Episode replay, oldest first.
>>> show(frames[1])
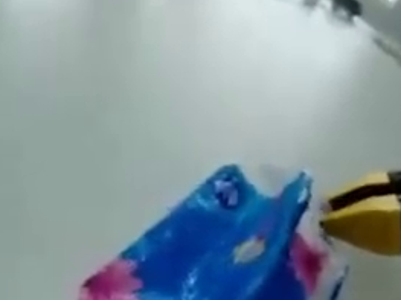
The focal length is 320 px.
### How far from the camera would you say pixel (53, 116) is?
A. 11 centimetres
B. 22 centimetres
B

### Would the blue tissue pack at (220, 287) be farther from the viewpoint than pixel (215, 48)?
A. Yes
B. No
B

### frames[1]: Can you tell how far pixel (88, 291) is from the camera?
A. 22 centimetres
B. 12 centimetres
B

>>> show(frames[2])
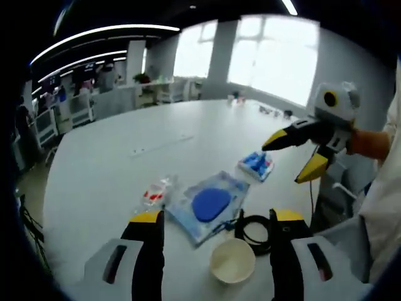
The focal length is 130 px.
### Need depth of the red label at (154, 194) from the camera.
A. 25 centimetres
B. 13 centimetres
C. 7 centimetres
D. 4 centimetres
A

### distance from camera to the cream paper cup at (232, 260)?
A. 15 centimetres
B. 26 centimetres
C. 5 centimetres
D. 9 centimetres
A

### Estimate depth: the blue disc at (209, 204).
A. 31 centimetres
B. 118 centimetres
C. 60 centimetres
A

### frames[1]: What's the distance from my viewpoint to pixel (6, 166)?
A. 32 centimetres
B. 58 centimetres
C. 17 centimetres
C

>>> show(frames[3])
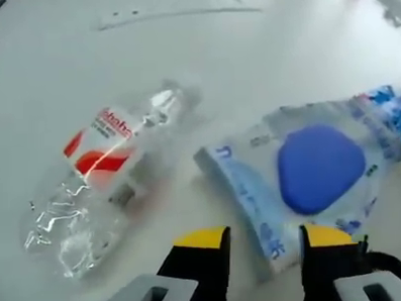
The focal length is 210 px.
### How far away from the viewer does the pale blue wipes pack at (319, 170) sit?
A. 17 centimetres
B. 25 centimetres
A

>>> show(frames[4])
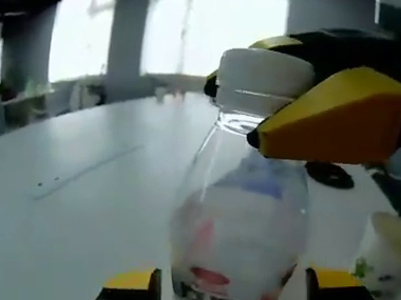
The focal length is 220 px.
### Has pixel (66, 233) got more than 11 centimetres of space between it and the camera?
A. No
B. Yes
B

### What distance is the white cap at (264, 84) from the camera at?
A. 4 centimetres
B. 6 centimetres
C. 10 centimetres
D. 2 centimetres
B

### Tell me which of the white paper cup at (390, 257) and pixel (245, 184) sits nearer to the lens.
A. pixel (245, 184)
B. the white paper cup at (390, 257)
A

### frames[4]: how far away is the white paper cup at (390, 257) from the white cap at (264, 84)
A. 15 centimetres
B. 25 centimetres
A

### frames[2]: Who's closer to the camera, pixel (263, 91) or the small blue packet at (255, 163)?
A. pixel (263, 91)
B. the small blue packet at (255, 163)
B

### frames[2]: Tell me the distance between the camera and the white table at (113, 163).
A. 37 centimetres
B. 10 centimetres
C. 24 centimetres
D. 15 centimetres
A

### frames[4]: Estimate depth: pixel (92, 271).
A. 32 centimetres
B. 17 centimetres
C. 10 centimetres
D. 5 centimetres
B

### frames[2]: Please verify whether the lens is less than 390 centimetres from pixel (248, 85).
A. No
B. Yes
B

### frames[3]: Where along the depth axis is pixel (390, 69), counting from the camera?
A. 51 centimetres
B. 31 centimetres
B

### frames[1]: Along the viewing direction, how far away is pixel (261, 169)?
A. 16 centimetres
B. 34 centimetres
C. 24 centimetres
C

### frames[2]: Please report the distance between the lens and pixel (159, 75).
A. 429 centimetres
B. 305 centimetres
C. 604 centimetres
B

